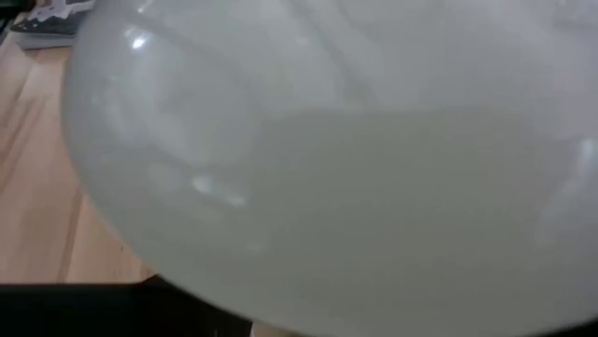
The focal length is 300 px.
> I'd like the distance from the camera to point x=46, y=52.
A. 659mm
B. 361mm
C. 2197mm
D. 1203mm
B
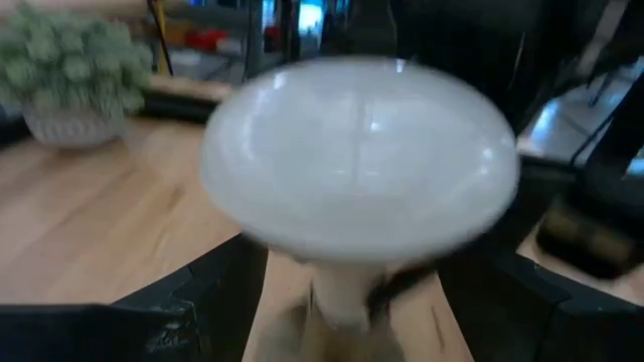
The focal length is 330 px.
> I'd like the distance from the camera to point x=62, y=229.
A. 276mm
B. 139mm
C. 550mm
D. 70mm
A
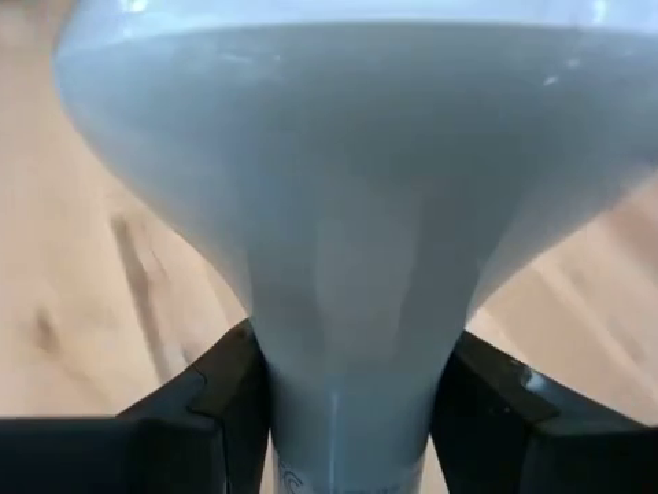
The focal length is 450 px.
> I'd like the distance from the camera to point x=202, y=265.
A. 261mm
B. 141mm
A
